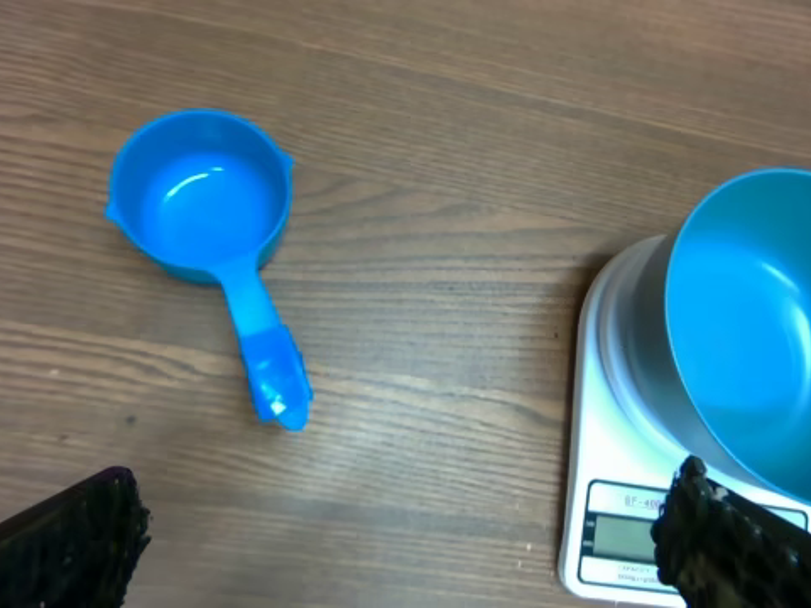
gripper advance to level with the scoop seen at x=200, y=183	9.7 inches
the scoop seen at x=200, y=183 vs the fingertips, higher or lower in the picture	higher
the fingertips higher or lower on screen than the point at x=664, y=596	higher
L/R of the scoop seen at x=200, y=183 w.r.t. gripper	left
